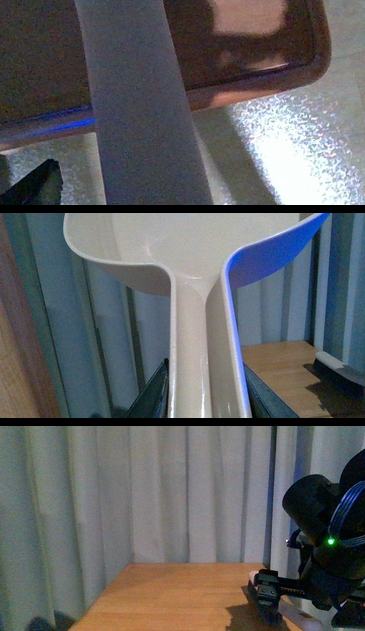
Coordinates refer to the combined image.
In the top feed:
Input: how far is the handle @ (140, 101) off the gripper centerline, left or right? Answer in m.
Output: 0.021 meters left
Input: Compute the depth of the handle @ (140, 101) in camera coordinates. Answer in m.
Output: ~0.107 meters
